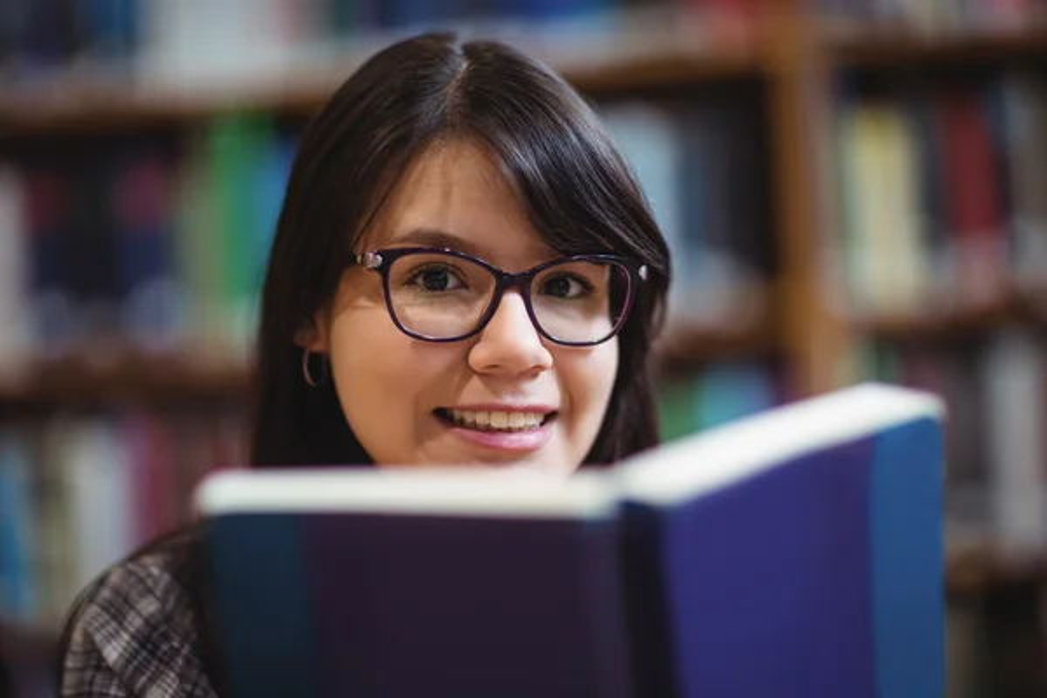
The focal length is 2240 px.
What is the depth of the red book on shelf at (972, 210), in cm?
161.2
